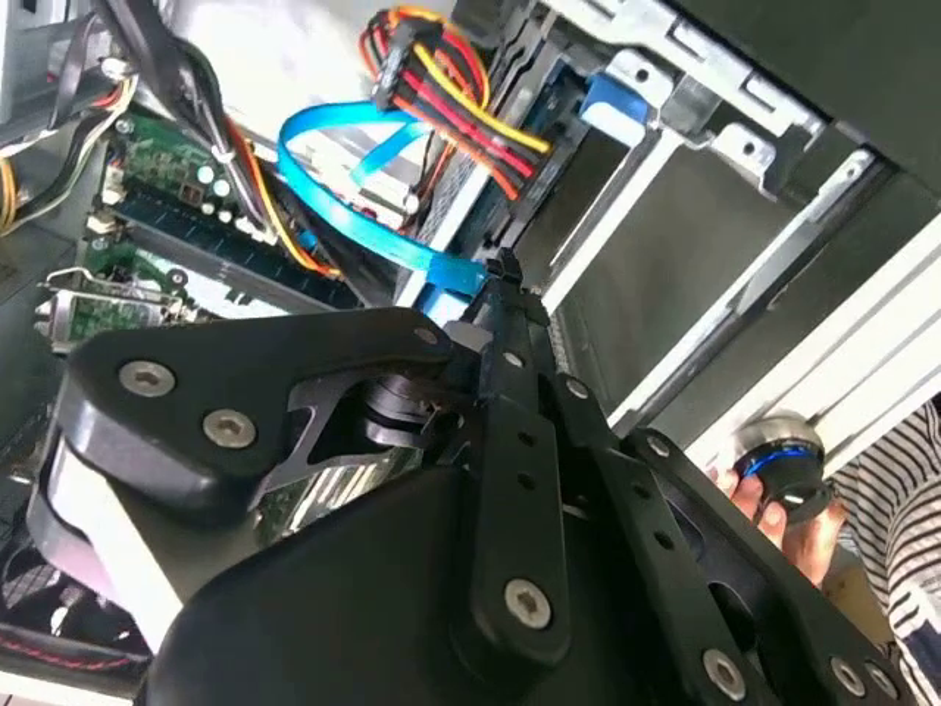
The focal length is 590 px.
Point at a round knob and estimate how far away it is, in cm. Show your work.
Pixel: (778, 455)
Endpoints: (757, 419), (812, 514)
Size in pixels = √((812 - 757)² + (514 - 419)²) = 110 px
Actual size ≈ 7.3 cm
Distance = focal length × actual size / size in pixels = 590 × 7.3 / 110 = 39.2 cm
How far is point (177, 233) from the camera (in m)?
0.29
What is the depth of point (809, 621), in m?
0.09
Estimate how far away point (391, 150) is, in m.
0.24
